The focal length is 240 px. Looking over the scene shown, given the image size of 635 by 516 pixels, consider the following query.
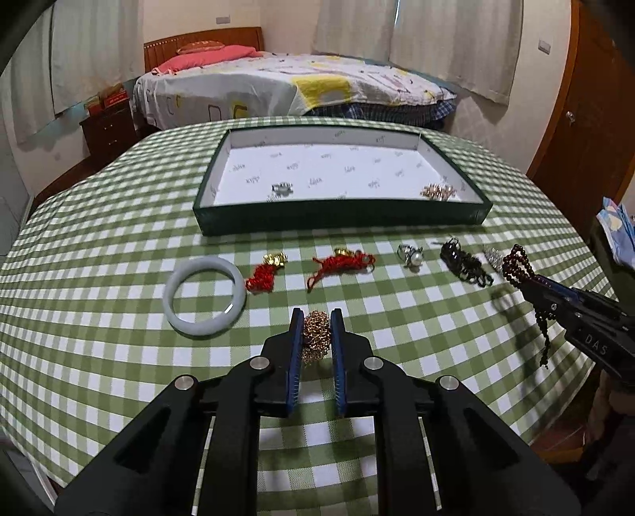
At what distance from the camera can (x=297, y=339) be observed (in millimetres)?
95

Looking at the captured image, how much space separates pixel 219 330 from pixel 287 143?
30.8 centimetres

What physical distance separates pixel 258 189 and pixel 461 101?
177.8 cm

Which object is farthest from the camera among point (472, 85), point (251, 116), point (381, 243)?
point (472, 85)

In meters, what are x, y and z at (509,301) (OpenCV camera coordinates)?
(0.195, 0.046, 0.190)

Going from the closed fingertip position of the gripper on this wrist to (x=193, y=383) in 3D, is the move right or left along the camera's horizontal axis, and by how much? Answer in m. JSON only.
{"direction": "left", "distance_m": 0.041}

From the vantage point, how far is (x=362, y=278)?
200mm

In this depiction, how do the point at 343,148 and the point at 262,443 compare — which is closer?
the point at 262,443

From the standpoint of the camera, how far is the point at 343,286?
0.194 m

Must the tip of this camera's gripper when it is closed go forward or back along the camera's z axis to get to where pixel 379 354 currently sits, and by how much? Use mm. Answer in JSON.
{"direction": "forward", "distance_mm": 27}

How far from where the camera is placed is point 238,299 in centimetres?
16.9

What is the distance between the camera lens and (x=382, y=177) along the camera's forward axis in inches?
12.26

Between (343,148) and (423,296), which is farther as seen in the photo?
(343,148)

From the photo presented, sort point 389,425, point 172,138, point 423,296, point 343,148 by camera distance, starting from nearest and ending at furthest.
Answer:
1. point 389,425
2. point 423,296
3. point 343,148
4. point 172,138

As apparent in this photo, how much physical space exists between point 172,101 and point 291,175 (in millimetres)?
1218

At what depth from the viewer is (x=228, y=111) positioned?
0.687m

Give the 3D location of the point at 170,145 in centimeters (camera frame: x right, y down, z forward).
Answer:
(-31.1, -23.2, 40.8)

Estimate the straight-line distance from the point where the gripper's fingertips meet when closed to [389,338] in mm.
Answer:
68

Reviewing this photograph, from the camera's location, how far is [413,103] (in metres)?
0.932

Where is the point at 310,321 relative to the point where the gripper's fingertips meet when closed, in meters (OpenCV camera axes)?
(-0.004, 0.001, 0.003)

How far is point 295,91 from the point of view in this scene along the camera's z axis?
0.500m

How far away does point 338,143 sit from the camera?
371 mm

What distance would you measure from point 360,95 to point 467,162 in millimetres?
443

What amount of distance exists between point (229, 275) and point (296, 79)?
0.570 m

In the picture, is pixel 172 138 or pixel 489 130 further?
pixel 489 130

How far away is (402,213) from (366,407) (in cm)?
20.3

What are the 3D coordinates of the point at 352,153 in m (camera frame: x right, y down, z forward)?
(0.054, -0.161, 0.355)
